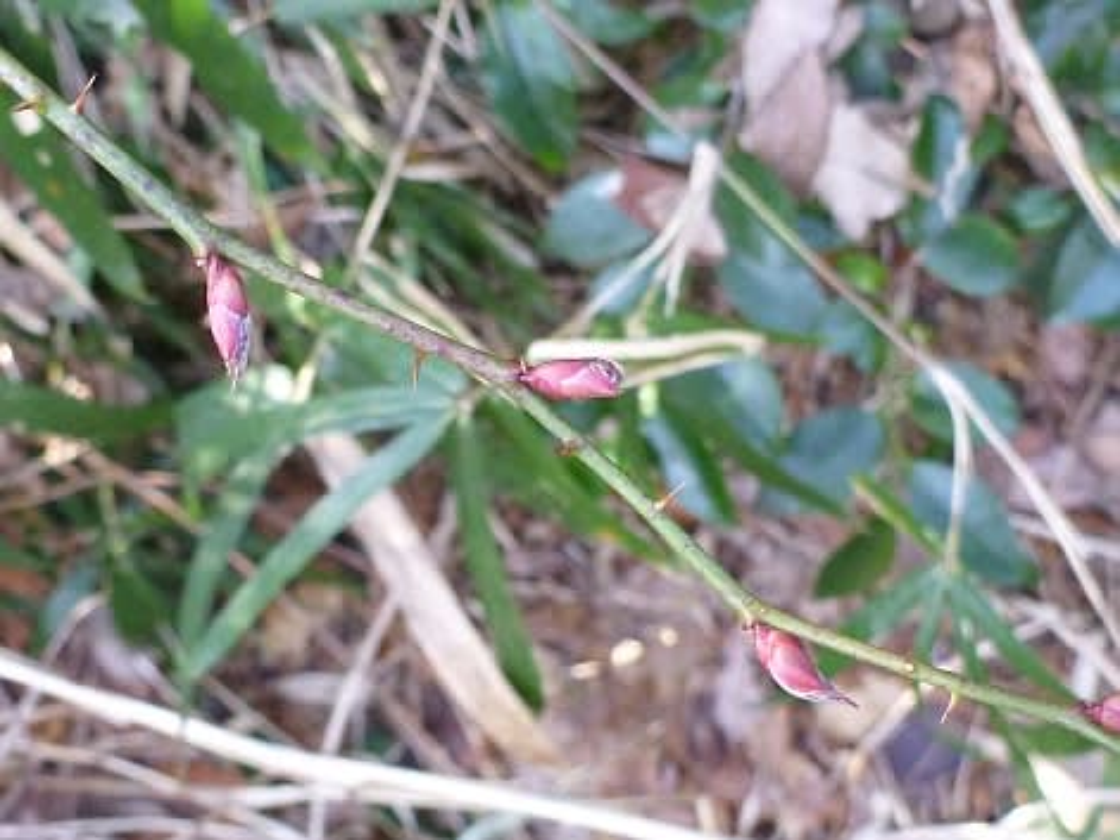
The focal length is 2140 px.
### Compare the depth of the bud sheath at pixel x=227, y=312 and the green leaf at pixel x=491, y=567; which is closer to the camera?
The bud sheath.

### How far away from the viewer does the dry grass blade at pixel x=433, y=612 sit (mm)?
Roughly 314mm.

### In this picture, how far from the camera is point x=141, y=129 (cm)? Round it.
Roughly 30cm.

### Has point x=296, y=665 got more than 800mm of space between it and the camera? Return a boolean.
False

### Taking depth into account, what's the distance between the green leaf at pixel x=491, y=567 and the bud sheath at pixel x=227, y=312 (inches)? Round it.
Roughly 3in.

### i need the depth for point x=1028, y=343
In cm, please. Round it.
Roughly 32cm.

